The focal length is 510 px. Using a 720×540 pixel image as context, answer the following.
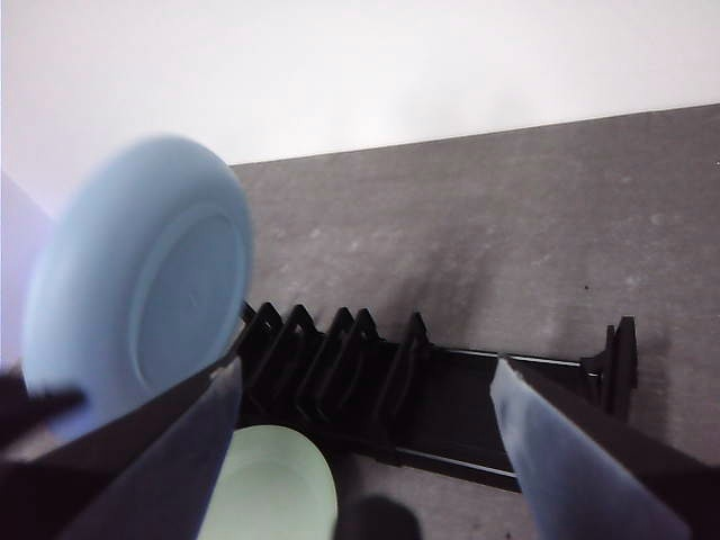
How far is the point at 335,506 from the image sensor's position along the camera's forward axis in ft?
1.368

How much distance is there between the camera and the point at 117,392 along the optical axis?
28.1 centimetres

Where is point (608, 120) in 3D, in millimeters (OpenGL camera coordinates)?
(304, 188, -649)

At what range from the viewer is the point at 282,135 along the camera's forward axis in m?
0.890

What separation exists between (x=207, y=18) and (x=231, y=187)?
534 mm

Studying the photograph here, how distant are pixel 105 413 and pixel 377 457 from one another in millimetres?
241

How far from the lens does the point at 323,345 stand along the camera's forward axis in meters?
0.464

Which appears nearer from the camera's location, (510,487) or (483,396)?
(510,487)

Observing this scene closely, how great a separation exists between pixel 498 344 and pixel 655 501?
42.2 centimetres

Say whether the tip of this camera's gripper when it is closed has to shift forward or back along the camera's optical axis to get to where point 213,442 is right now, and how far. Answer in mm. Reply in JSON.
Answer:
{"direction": "back", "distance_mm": 24}

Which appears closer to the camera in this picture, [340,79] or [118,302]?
[118,302]

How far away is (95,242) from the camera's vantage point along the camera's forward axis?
0.263m

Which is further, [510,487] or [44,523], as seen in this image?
[510,487]

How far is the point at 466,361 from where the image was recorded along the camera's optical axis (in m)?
0.469

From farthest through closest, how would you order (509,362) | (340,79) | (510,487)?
(340,79) → (510,487) → (509,362)

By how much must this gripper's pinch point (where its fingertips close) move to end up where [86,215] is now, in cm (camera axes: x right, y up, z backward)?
(-14.8, 5.4, -13.3)

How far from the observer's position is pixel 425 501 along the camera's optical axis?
1.339 ft

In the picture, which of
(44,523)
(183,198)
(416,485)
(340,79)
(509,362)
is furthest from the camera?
(340,79)

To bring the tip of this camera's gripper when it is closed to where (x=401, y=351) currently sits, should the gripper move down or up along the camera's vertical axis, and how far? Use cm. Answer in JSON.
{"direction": "down", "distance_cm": 4.4}

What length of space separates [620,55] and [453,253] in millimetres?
305

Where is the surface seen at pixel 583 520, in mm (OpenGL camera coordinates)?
(38, -45, -91)

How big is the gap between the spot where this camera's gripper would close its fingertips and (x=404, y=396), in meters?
0.328

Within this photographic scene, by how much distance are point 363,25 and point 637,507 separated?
2.330 ft

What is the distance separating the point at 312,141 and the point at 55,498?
0.854m

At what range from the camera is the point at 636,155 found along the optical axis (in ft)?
1.924

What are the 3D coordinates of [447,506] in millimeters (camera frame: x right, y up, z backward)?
(61, -187, -399)

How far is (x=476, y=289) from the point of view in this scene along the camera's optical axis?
541mm
